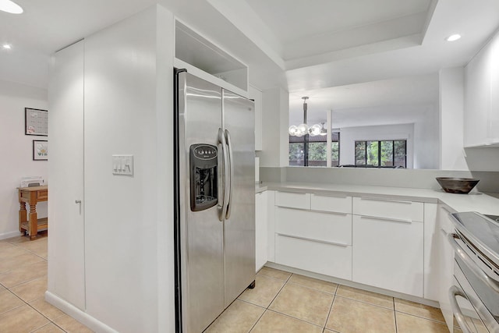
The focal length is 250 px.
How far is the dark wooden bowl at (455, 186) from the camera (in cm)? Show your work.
Opposite edges: (435, 179), (479, 181)
Real size ≈ 37.1 cm
Apparent size = sqrt((479 - 435)^2 + (181 - 179)^2) = 44 px
Depth = focal length * real size / apparent size = 250 * 37.1 / 44 = 210.8 cm
